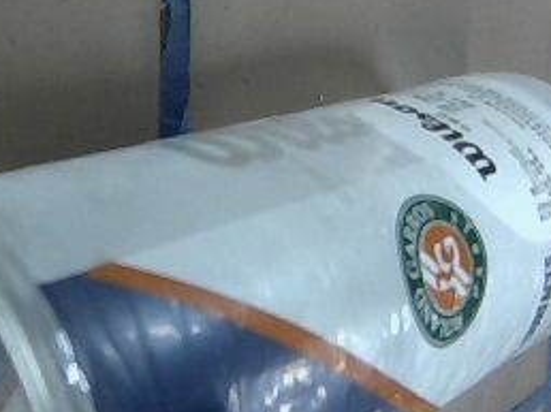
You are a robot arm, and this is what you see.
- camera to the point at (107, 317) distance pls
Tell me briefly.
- Relative to the camera, the point at (107, 317) sits at a depth of 135 mm.
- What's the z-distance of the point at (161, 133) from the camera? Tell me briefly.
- The point at (161, 133) lies at roughly 228 mm from the camera.
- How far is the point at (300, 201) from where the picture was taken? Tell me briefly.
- In this image, the depth of the point at (300, 201) is roughly 180 mm.
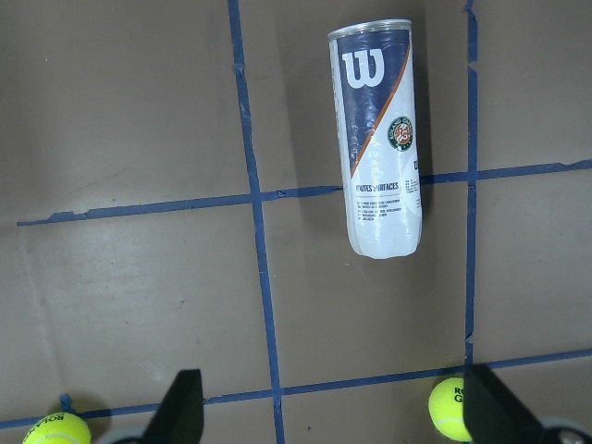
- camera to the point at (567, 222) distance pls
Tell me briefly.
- Relative to the camera, the point at (567, 222) sits at a depth of 492 mm.
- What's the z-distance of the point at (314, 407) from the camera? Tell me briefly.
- The point at (314, 407) lies at roughly 524 mm from the camera.
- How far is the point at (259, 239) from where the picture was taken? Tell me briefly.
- In this image, the depth of the point at (259, 239) is roughly 469 mm.
